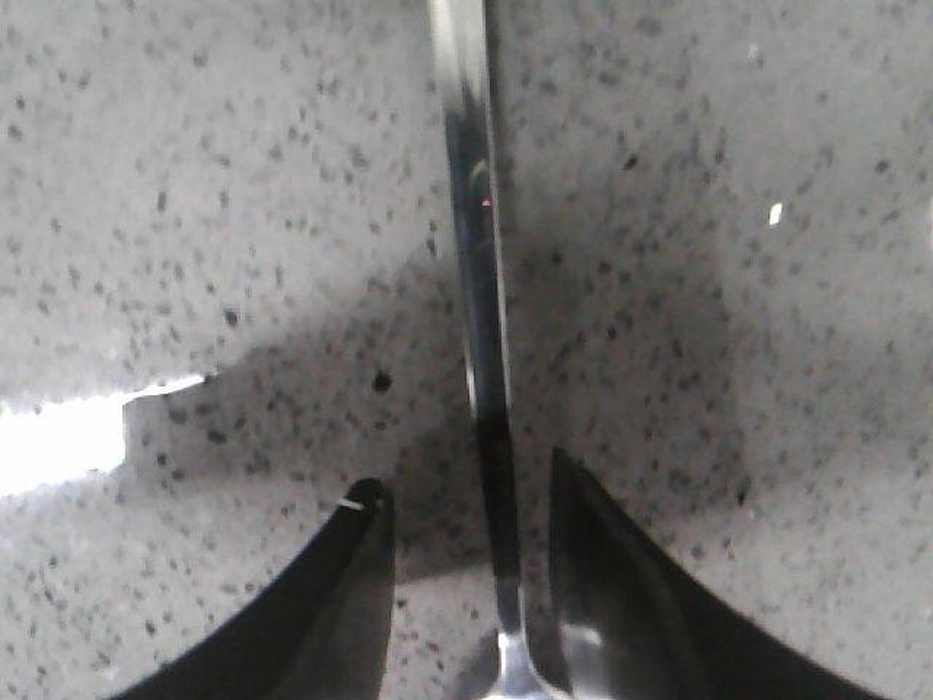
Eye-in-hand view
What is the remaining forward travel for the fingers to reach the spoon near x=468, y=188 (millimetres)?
Around 20 mm forward.
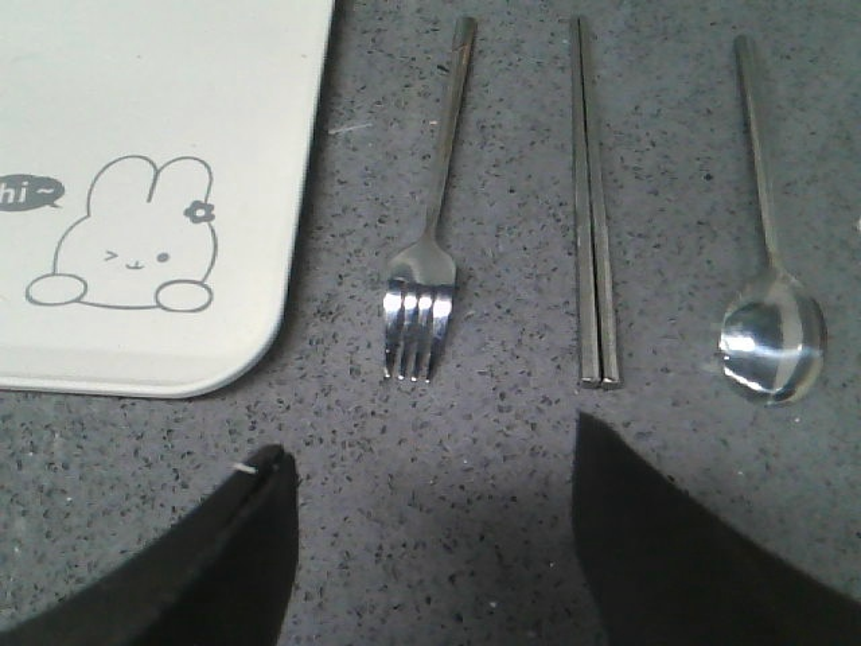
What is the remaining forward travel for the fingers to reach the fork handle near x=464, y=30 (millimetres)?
Around 241 mm forward.
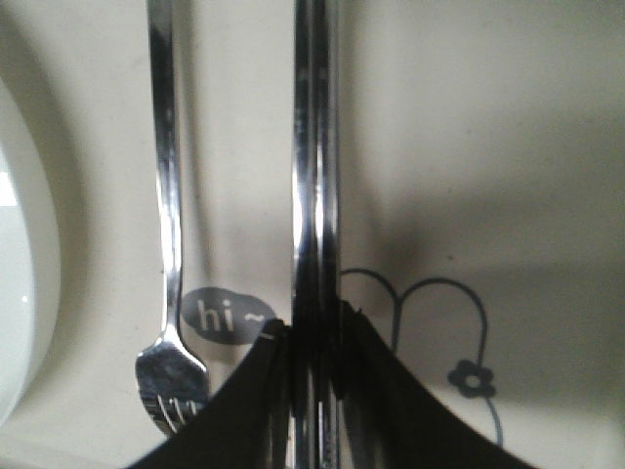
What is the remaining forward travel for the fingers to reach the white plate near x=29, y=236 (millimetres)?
Around 30 mm forward.
